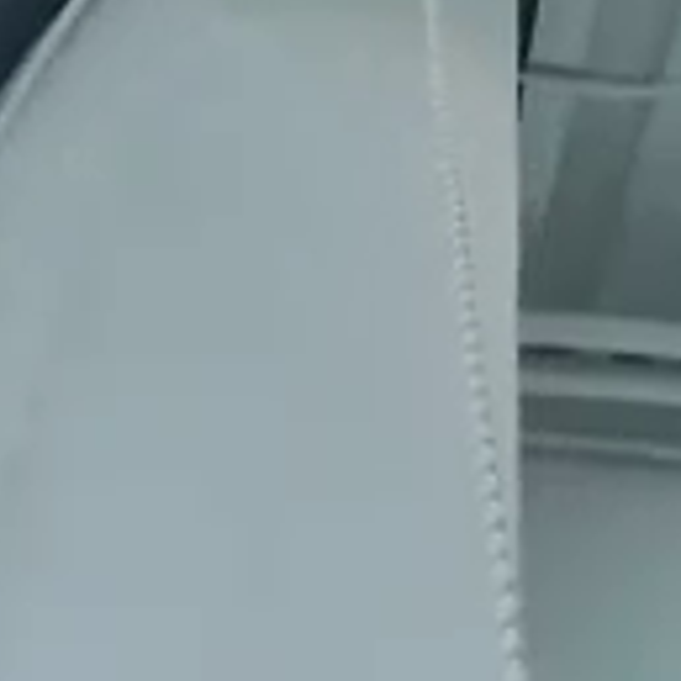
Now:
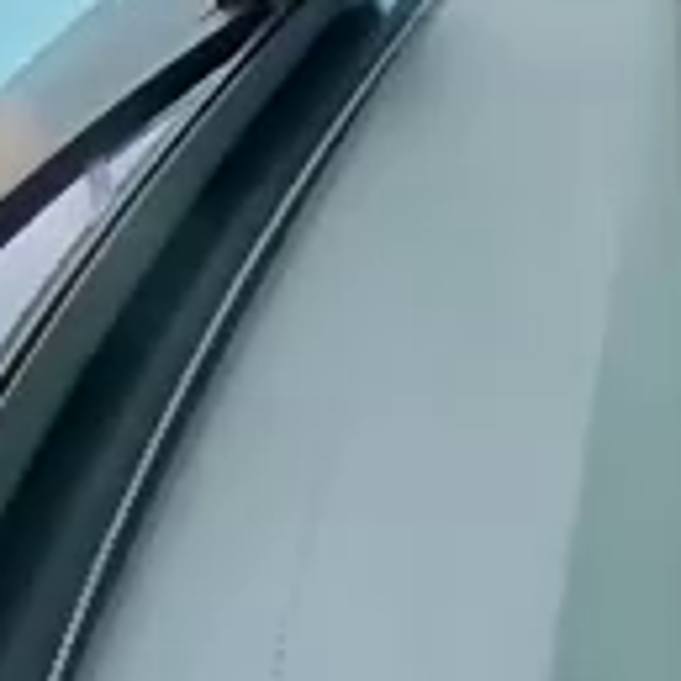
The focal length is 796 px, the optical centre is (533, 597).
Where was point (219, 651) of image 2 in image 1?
out of view
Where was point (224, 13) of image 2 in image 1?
out of view
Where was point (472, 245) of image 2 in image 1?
[292, 137]
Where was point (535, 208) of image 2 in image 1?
[382, 103]
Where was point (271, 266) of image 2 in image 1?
out of view
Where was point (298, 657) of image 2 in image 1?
out of view
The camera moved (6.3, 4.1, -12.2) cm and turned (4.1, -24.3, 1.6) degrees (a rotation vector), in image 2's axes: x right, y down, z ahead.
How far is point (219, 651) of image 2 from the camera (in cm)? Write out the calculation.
Match in image 1: out of view, so can't triangulate
Depth by eye: about 33.3 cm
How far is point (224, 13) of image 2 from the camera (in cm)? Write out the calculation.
Match in image 1: out of view, so can't triangulate
Depth by eye: about 54.2 cm
